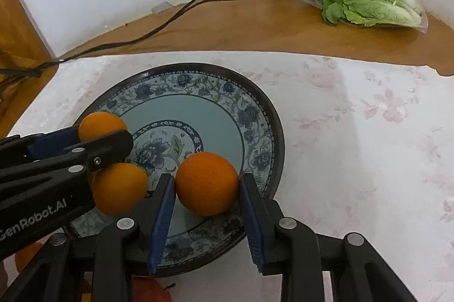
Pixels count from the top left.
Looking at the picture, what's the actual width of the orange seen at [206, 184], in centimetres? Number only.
3.3
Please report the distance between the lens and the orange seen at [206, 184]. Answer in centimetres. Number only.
10.9
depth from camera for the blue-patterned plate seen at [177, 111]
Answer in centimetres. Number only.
18.8
